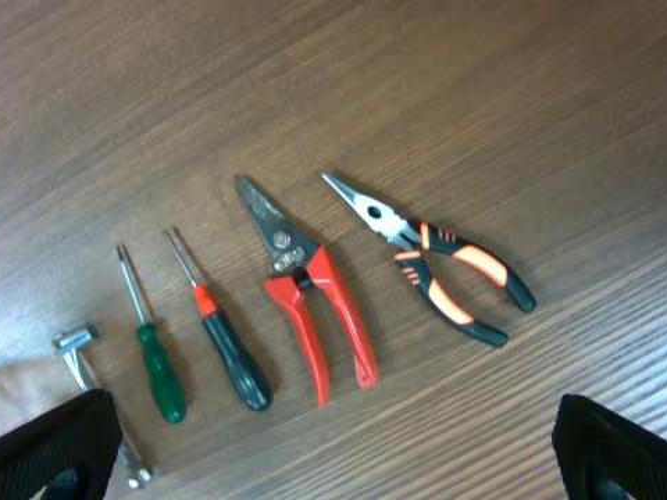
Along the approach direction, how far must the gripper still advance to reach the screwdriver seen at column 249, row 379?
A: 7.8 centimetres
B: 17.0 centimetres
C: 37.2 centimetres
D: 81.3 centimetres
B: 17.0 centimetres
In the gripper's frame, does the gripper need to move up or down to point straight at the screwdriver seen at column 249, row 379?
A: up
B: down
B: down
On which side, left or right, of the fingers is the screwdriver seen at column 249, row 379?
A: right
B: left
B: left
